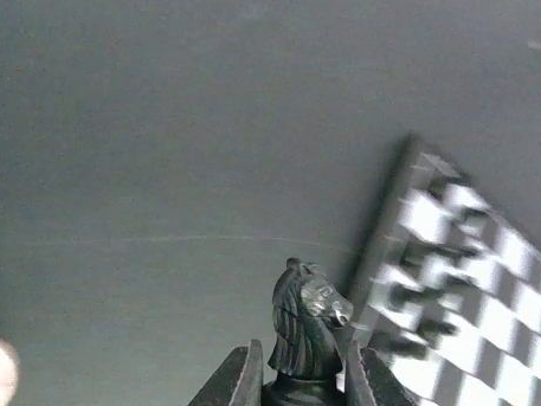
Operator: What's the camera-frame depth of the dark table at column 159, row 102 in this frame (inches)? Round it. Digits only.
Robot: 10
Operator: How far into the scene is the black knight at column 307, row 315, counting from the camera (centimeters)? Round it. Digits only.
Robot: 9
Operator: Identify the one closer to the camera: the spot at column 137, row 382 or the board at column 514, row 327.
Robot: spot at column 137, row 382
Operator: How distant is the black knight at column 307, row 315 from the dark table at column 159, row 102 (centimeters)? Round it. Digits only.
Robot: 20
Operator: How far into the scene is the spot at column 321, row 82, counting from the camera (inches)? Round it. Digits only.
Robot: 13
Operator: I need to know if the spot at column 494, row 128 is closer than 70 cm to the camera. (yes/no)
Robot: yes
